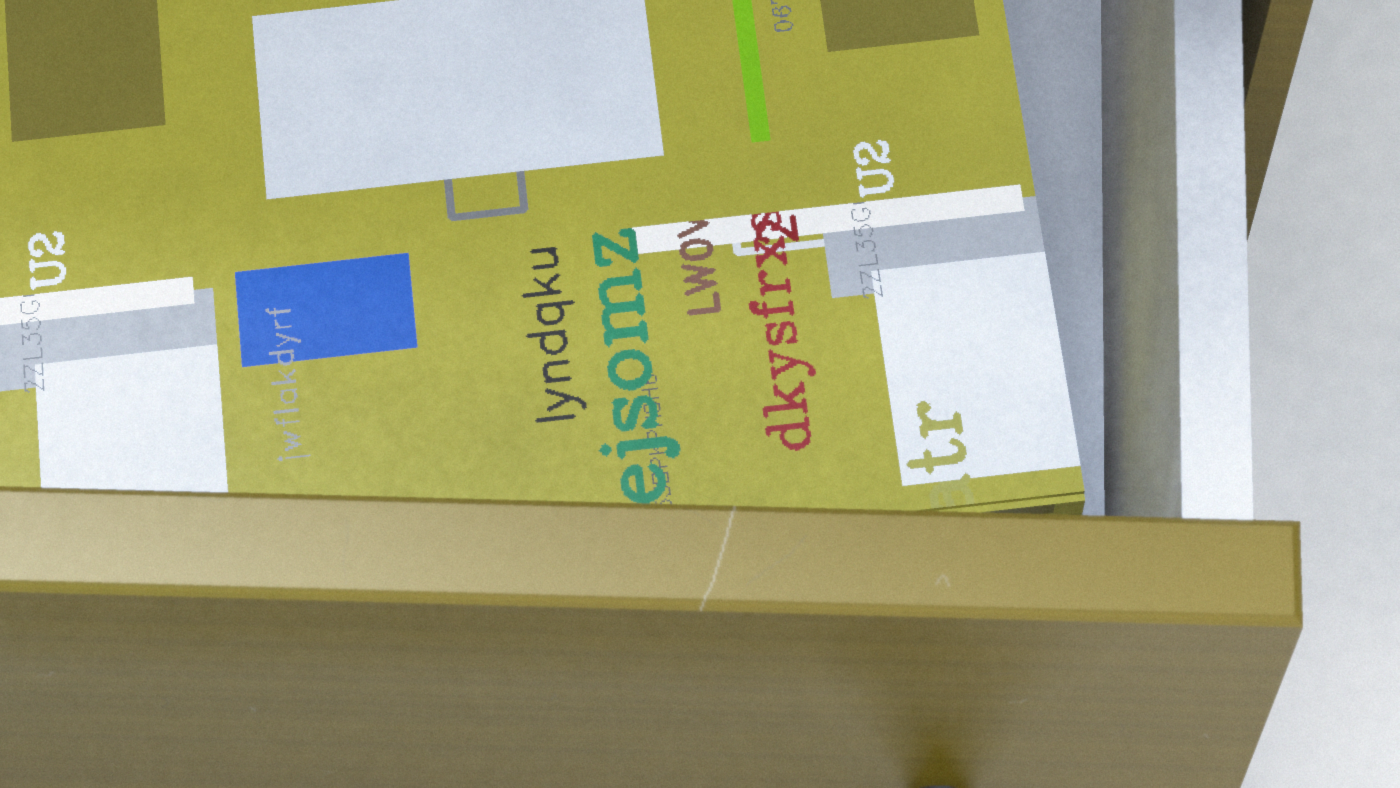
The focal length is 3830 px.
Work out how far the spot at column 424, row 673 is from the camera's viewpoint.
A) 1805 mm
B) 691 mm
C) 1117 mm
D) 427 mm
D
whether the spot at column 910, row 3 is farther from the viewer than the spot at column 749, row 564
A) No
B) Yes
B
The spot at column 25, row 444 closer than 200 mm to the lens?
A) No
B) Yes
A
Can you tell how far the spot at column 1294, row 84 is from the camera?
A) 581 mm
B) 295 mm
C) 149 mm
A
How far away from the viewer does the spot at column 692, row 493 sit?
A) 325 mm
B) 528 mm
B
Give the depth of the spot at column 1097, row 88 relative to the camera.
A) 572 mm
B) 372 mm
A
